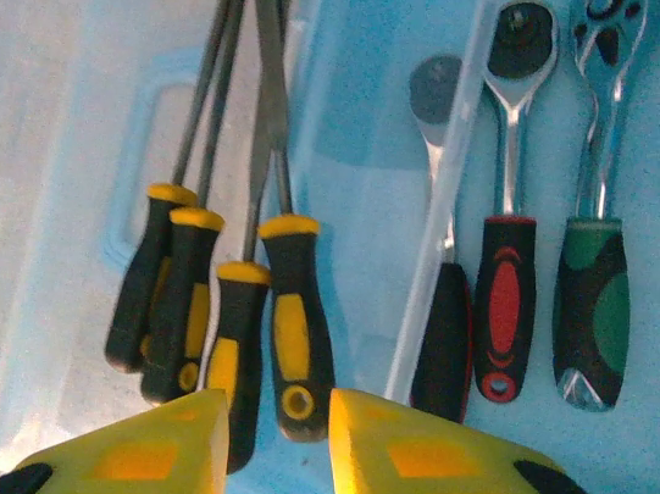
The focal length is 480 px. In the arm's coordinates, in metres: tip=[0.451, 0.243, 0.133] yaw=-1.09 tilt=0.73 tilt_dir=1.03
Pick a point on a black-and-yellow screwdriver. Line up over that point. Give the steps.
Black-and-yellow screwdriver: pixel (243, 281)
Where the gripper would land: (339, 385)
Gap right in the image ≈ -0.026 m
Gap up in the image ≈ 0.030 m
Image right, in the arm's axes = (cos(yaw), sin(yaw)) = (cos(-1.09), sin(-1.09)) = (0.462, -0.887)
Image up, in the arm's axes = (-sin(yaw), cos(yaw)) = (0.887, 0.462)
Move = gap right · image right + gap up · image up = -0.026 · (0.462, -0.887) + 0.030 · (0.887, 0.462) = (0.015, 0.037) m
New position = tip + move = (0.451, 0.243) + (0.015, 0.037) = (0.466, 0.280) m
Length of the move = √(0.015² + 0.037²) = 0.040 m
Lined up before moving (within 0.02 m)? 0.040 ≥ 0.02, so no
